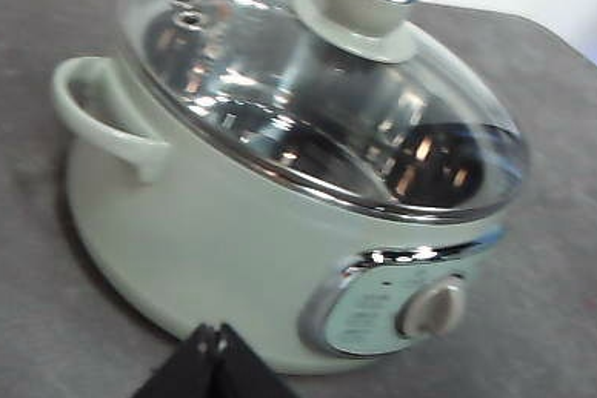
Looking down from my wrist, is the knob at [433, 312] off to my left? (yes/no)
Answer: no
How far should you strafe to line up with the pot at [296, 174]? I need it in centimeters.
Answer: Laterally, the pot at [296, 174] lies away from the gripper tips by 3.5 centimetres right.
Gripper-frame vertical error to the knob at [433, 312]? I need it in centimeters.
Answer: The TCP, moving up or down in gripper coordinates to center on the knob at [433, 312], needs to go 9.2 centimetres down.
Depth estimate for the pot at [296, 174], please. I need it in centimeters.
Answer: In this image, the depth of the pot at [296, 174] is roughly 29.5 centimetres.
